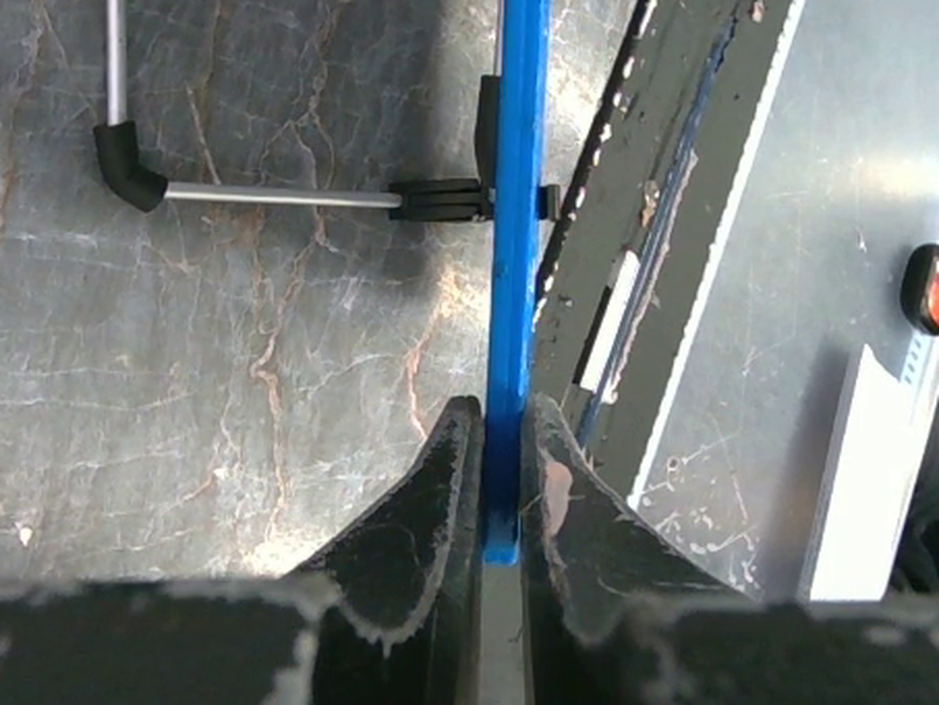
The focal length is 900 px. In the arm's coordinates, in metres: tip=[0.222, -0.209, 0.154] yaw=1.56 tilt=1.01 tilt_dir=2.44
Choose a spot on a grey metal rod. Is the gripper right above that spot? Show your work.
Grey metal rod: pixel (204, 193)
Going straight down, the gripper lands at: (125, 311)
Offset right in the picture ~ 0.025 m
Offset up in the picture ~ 0.032 m
Picture right, in the arm's axes = (cos(yaw), sin(yaw)) = (cos(1.56), sin(1.56)) = (0.011, 1.000)
Picture up, in the arm's axes = (-sin(yaw), cos(yaw)) = (-1.000, 0.011)
Move = offset right * picture right + offset up * picture up = 0.025 * (0.011, 1.000) + 0.032 * (-1.000, 0.011) = (-0.032, 0.025) m
Target = tip + move = (0.222, -0.209) + (-0.032, 0.025) = (0.190, -0.184) m
Distance to move = sqrt((-0.032)**2 + 0.025**2) = 0.041 m
Lined up (within 0.02 m)? 0.041 >= 0.02, so no
